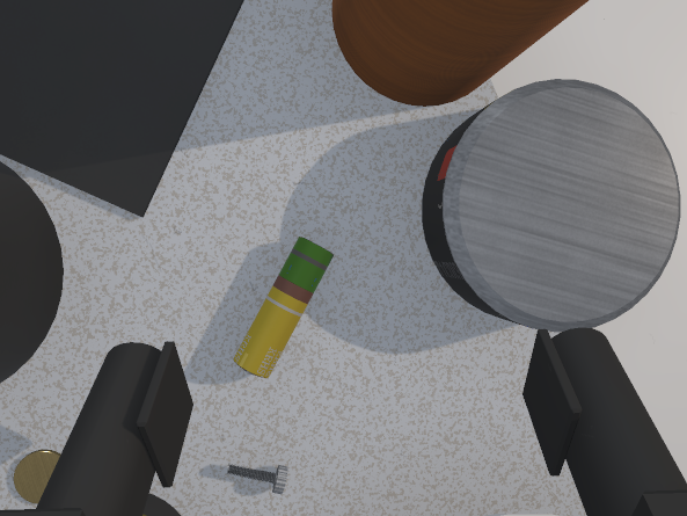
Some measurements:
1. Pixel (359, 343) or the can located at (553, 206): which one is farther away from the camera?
Pixel (359, 343).
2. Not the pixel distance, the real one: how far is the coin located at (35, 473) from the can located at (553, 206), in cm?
20.0 centimeters.
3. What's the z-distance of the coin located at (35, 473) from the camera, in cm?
19.3 centimeters.
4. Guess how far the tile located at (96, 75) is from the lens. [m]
0.192 meters.
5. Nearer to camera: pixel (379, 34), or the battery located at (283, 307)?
Pixel (379, 34).
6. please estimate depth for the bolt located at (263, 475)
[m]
0.198 meters.
